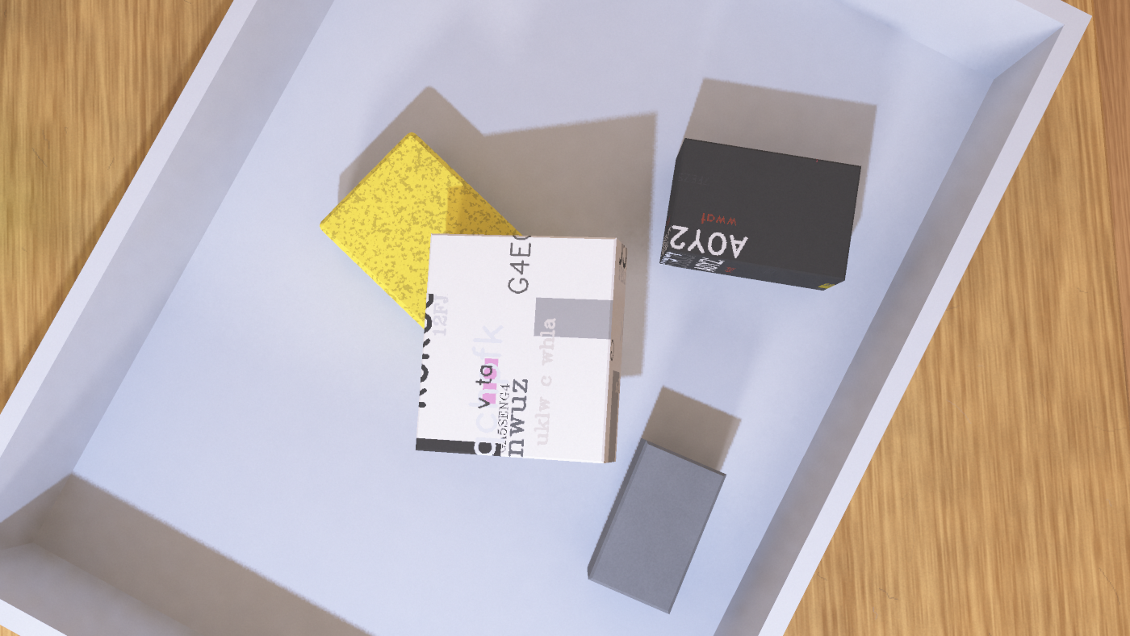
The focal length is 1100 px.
[request] Does the block seen at (654, 525) measure wider than 9 cm across? Write 1 for yes and 0 for no.
[reply] 0
[request] What's the physical length of the block seen at (654, 525)?
[reply] 6.1 cm.
[request] How far off is the block seen at (654, 525) from whoever took this picture?
[reply] 45.0 cm.
[request] Tell me how far into the scene the box seen at (760, 215) sits, measured from the camera.
[reply] 45.4 cm.
